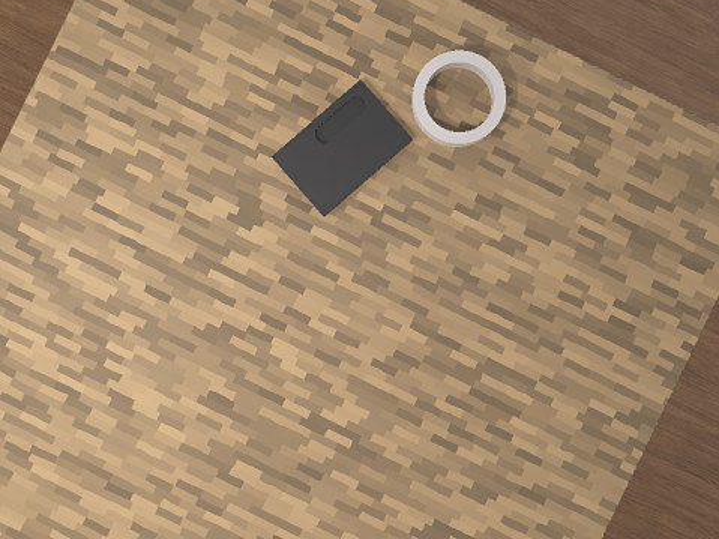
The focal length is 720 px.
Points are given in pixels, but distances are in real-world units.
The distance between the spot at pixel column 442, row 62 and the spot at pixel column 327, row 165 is 16.6 centimeters.
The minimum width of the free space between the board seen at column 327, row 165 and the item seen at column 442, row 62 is 1.5 centimeters.
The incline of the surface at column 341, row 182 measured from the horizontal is 0°.
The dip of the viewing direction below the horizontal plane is 88°.
